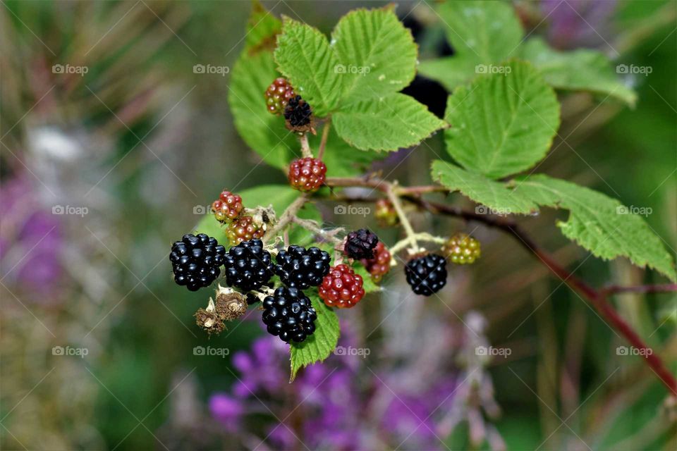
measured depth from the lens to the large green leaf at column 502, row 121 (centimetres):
31.6
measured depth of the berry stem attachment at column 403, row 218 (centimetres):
29.6
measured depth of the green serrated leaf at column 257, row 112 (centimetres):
32.7
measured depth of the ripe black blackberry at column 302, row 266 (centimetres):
25.8
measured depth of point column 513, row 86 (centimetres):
31.4
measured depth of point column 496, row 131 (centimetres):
31.6
